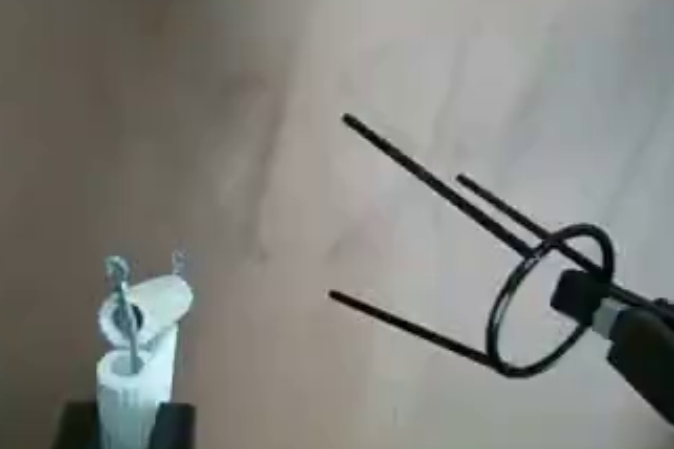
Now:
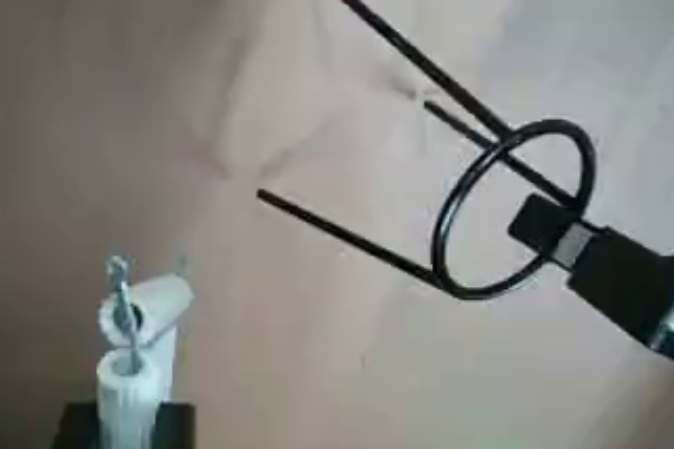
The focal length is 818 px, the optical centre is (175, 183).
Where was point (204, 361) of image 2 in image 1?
[257, 422]
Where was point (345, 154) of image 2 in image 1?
[376, 233]
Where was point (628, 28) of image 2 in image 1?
[611, 119]
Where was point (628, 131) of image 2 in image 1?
[619, 207]
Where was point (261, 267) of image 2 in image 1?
[306, 335]
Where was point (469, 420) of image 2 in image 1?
out of view
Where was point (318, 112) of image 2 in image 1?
[353, 198]
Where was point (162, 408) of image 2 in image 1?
on the gripper
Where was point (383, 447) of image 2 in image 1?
out of view
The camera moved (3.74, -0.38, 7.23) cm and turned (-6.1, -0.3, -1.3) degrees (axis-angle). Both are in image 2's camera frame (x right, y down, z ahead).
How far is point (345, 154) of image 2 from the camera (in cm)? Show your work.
Same point in image 1: (376, 233)
Lens distortion: small
Without the rotation = (376, 233) rotated by (6.1, 0.3, 1.3) degrees = (380, 150)
Disparity in x = 380 − 345 = 35 px
Pixels from centre = 380 − 175 = 205 px
Depth = (focal length × move right − pixels from centre × move ahead) / disparity = (818 × 3.74 − 205 × 7.23) / 35 = (3059.32 − 1482.15) / 35 = 1577.17 / 35 = 45.1 cm
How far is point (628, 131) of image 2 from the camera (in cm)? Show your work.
Same point in image 1: (619, 207)
Lens distortion: small
Without the rotation = (619, 207) rotated by (6.1, 0.3, 1.3) degrees = (626, 130)
Disparity in x = 626 − 628 = -2 px, too small to triangulate
Estimated depth ≈ 53.0 cm
